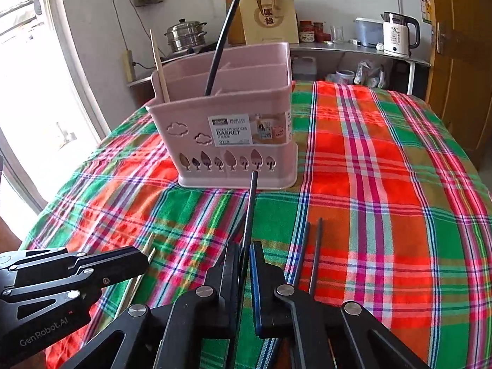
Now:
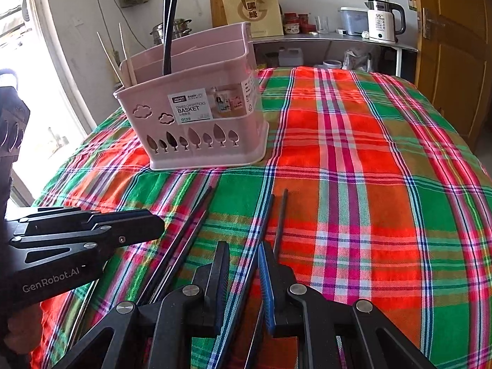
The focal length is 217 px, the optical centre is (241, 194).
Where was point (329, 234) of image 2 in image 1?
[358, 262]
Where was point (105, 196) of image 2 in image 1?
[131, 210]
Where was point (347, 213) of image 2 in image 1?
[373, 243]
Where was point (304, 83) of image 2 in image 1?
[327, 100]
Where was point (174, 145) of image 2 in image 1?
[207, 165]
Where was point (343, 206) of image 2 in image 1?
[370, 236]
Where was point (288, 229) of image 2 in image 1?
[323, 257]
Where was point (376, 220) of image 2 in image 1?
[398, 250]
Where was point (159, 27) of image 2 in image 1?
[174, 29]
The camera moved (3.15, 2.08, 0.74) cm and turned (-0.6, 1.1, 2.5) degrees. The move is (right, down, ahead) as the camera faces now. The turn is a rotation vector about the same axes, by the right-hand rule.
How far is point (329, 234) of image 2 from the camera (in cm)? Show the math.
Same point in image 1: (358, 262)
Lens distortion: too large to triangulate
Estimated depth ≈ 14.8 cm
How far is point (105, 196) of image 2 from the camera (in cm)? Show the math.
Same point in image 1: (131, 210)
Lens distortion: too large to triangulate
Estimated depth ≈ 23.8 cm
